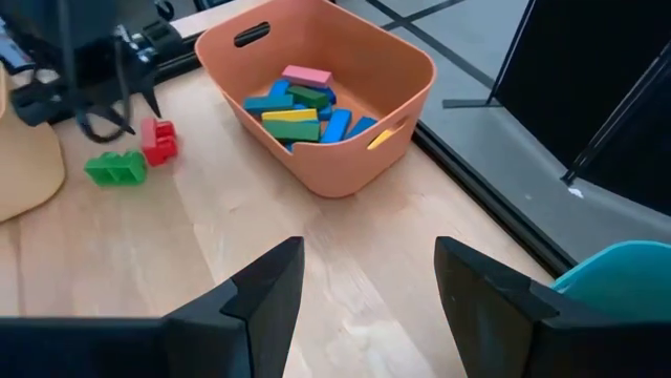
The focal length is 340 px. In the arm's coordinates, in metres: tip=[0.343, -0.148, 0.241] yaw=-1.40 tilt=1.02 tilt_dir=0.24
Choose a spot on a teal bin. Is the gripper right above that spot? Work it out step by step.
Teal bin: pixel (619, 282)
Going straight down, the gripper lands: below the picture
Gap right in the picture ≈ 0.186 m
Gap up in the picture ≈ 0.051 m
Picture right, in the arm's axes = (cos(yaw), sin(yaw)) = (cos(-1.40), sin(-1.40)) = (0.170, -0.985)
Picture up, in the arm's axes = (-sin(yaw), cos(yaw)) = (0.985, 0.170)
Move = gap right · picture right + gap up · picture up = 0.186 · (0.170, -0.985) + 0.051 · (0.985, 0.170) = (0.082, -0.175) m
New position = tip + move = (0.343, -0.148) + (0.082, -0.175) = (0.425, -0.323) m
Distance to move = √(0.082² + (-0.175)²) = 0.193 m
Lined up (within 0.02 m)? 0.193 ≥ 0.02, so no
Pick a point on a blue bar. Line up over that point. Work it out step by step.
Blue bar: pixel (337, 127)
Going straight down, the gripper lands: below the picture
Gap right in the picture ≈ -0.039 m
Gap up in the picture ≈ 0.296 m
Picture right, in the arm's axes = (cos(yaw), sin(yaw)) = (cos(-1.40), sin(-1.40)) = (0.170, -0.985)
Picture up, in the arm's axes = (-sin(yaw), cos(yaw)) = (0.985, 0.170)
Move = gap right · picture right + gap up · picture up = -0.039 · (0.170, -0.985) + 0.296 · (0.985, 0.170) = (0.285, 0.089) m
New position = tip + move = (0.343, -0.148) + (0.285, 0.089) = (0.628, -0.059) m
Distance to move = √(0.285² + 0.089²) = 0.299 m
Lined up before moving (within 0.02 m)? 0.299 ≥ 0.02, so no
